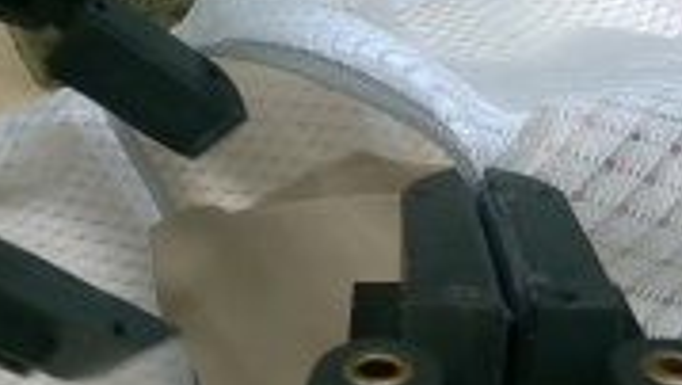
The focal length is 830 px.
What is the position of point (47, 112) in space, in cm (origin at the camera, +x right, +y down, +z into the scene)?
(-10.0, -2.8, 29.2)

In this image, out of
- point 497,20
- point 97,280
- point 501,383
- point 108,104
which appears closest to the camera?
point 501,383

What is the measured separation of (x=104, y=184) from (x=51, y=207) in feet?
0.061

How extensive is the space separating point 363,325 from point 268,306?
0.094 metres

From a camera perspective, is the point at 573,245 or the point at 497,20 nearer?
the point at 573,245

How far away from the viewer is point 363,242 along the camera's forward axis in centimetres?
17.7

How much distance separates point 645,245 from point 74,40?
0.396ft

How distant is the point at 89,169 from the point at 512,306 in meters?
0.223

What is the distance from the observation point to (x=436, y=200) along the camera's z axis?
0.360 ft

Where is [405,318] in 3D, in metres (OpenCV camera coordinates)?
(0.006, 0.012, 0.079)

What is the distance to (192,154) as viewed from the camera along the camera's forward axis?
0.634ft

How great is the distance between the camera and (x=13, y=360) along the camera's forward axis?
0.144m

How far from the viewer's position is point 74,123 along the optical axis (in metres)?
0.287

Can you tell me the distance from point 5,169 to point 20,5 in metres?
0.125

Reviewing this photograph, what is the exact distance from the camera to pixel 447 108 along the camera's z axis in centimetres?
14.9

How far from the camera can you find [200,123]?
18.5 centimetres

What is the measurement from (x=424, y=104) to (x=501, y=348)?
0.080 meters

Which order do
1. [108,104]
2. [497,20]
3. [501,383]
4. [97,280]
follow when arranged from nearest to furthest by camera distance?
[501,383]
[108,104]
[97,280]
[497,20]

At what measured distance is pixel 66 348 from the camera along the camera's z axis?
0.142 metres

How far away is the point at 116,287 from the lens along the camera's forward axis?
258 millimetres

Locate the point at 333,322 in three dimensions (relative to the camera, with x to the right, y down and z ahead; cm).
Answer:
(-0.1, 2.7, 17.6)
